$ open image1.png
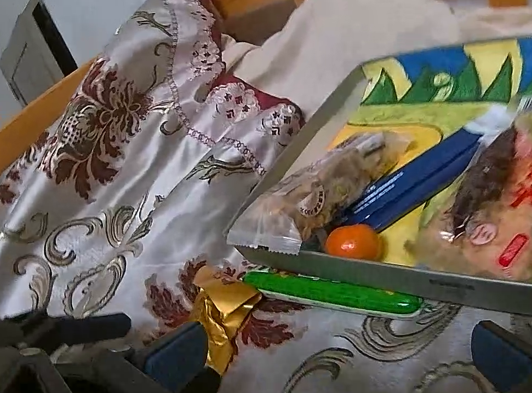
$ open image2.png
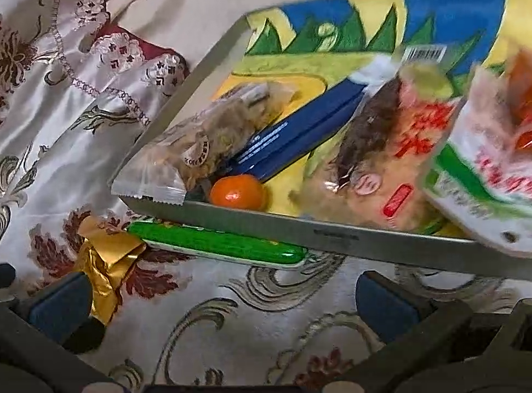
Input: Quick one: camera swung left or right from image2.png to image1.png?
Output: left
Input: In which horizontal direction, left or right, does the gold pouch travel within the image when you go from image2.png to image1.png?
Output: right
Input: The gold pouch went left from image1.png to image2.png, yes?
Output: yes
